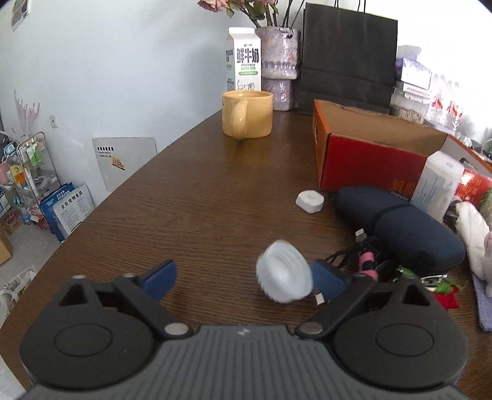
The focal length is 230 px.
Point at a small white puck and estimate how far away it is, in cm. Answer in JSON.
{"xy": [309, 201], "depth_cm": 22.9}
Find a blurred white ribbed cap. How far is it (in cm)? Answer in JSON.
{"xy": [284, 272], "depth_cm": 13.8}
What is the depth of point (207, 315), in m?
0.140
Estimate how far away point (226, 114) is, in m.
0.381
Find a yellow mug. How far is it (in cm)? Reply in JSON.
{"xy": [247, 114], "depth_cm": 36.5}
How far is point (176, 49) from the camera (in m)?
0.636
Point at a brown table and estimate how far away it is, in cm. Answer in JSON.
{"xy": [200, 200], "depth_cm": 24.6}
